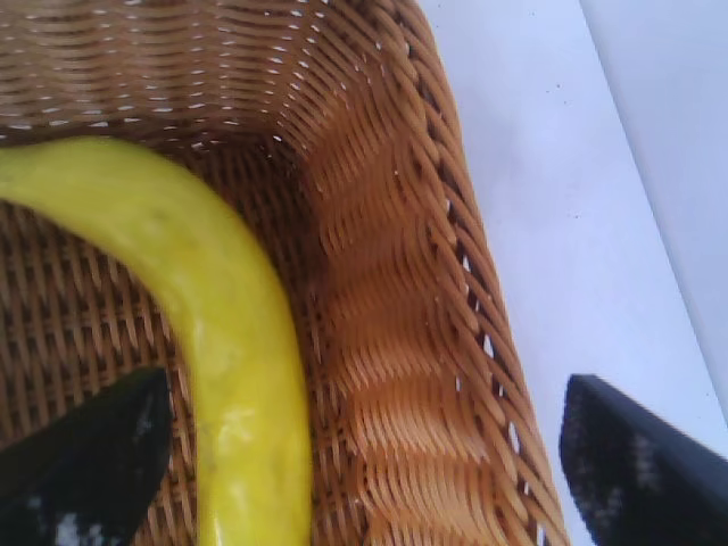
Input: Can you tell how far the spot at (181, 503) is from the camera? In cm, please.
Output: That's 20.0cm.
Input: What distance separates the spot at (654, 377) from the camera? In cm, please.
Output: I'd say 28.3cm.
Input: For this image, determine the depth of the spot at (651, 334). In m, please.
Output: Around 0.287m.
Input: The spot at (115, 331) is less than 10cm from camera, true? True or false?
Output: False.
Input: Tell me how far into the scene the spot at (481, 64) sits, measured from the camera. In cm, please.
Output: I'd say 28.6cm.
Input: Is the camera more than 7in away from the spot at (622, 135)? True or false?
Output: True.
